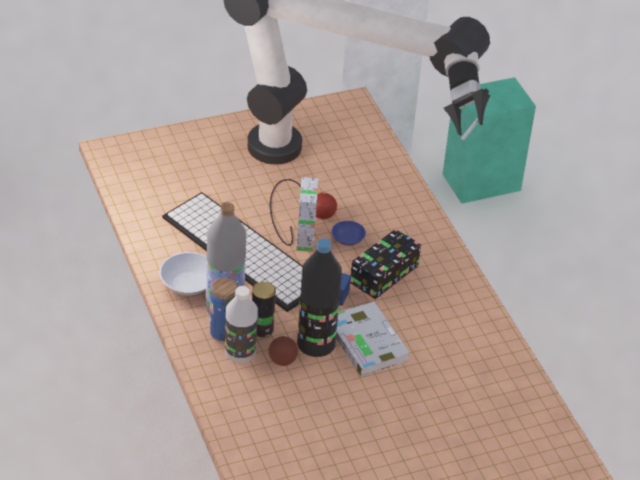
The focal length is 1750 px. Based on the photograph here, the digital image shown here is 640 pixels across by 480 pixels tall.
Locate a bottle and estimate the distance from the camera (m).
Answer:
[241, 327], 3.839 m

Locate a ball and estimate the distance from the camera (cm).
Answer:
[283,351], 387.0 cm

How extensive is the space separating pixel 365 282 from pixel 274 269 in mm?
219

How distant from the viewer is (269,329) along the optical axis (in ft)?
12.995

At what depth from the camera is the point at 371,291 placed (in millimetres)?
4080

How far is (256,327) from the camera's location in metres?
3.876

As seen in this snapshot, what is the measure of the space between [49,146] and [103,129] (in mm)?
194

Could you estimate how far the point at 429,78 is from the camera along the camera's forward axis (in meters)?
6.101

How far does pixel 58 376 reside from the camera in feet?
16.345

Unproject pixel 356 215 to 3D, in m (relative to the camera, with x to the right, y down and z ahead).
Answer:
(0.090, -0.060, 4.299)

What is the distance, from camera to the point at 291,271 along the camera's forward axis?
13.506ft

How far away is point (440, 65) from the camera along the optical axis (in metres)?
4.195

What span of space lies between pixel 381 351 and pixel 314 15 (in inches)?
32.82

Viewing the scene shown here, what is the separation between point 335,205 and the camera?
4255 mm

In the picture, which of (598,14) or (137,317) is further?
(598,14)

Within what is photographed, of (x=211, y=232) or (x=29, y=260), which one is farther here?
(x=29, y=260)

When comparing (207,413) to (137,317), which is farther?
(137,317)

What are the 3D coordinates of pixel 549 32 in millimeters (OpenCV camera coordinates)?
(833, -753, 6342)

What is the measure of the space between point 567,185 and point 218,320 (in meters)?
2.117
